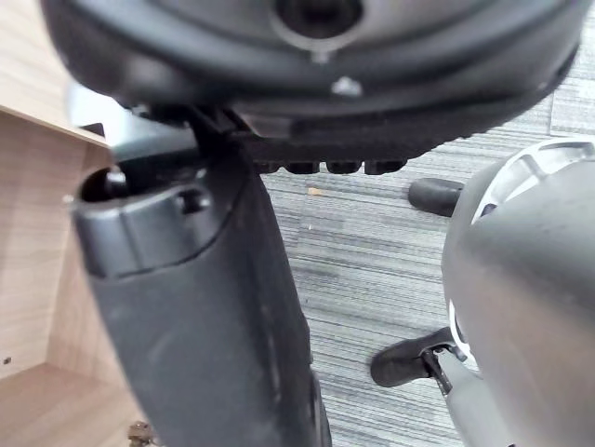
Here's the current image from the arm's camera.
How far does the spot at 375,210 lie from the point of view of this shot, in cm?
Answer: 55.8 cm.
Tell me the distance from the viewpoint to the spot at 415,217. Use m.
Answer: 0.548 m.
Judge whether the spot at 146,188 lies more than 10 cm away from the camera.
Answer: No.
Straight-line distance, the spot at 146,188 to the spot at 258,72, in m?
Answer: 0.030 m.
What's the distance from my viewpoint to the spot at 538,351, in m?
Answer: 0.132 m.
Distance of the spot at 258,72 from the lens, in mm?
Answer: 45 mm.
